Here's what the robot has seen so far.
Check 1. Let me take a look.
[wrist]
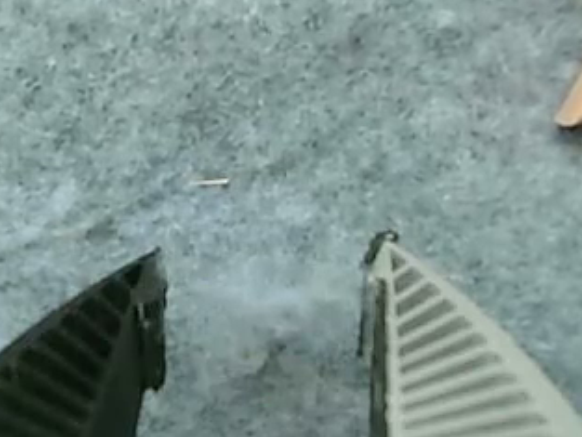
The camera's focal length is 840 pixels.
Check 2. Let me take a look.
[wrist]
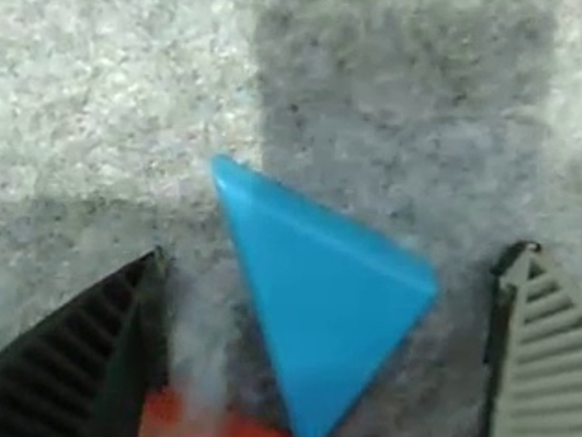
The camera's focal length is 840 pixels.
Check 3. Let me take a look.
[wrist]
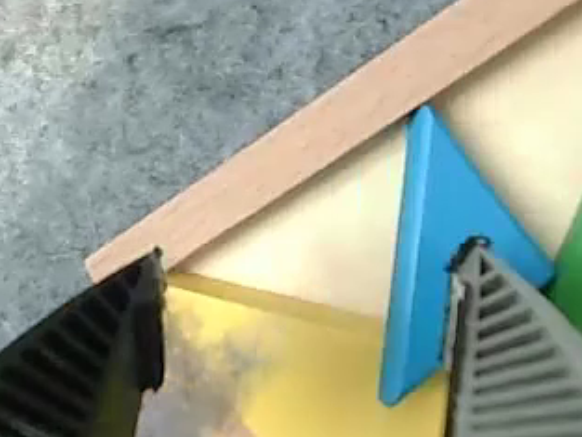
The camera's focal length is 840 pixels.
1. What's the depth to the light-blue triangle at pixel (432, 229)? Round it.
It's about 0.14m away.
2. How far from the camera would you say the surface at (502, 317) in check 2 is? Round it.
The surface at (502, 317) in check 2 sits about 0.11m away.
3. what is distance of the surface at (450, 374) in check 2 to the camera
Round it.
About 0.13m.
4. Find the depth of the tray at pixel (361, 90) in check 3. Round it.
0.14m from the camera.
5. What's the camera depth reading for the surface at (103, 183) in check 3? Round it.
Its depth is about 0.16m.
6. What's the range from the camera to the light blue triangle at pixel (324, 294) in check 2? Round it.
The camera is 0.11m from the light blue triangle at pixel (324, 294) in check 2.
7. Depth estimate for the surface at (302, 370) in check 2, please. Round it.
Estimated at 0.11m.
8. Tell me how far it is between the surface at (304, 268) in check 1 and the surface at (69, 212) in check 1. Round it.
I'd say 0.04m.
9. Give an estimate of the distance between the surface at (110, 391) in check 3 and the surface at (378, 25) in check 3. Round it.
0.07m
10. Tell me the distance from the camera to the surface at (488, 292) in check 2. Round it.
0.12m.
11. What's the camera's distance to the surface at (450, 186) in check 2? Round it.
Roughly 0.11m from the viewpoint.
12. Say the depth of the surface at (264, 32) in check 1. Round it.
Around 0.13m.
